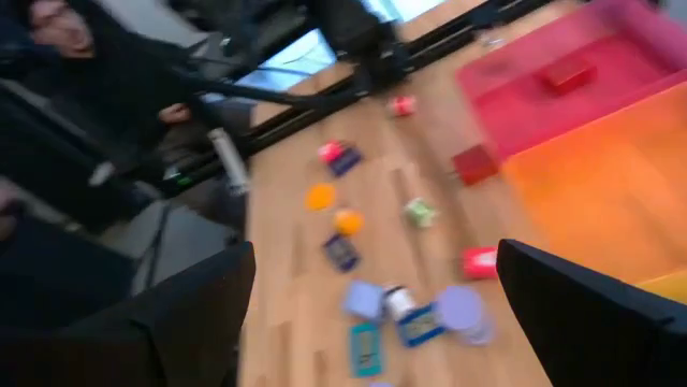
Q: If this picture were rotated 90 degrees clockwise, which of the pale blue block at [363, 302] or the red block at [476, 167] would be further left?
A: the pale blue block
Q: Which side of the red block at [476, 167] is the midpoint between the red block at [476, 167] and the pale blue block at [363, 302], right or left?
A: left
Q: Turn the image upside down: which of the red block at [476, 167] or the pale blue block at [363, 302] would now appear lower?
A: the red block
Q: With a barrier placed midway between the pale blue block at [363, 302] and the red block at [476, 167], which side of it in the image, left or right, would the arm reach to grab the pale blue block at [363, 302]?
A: left
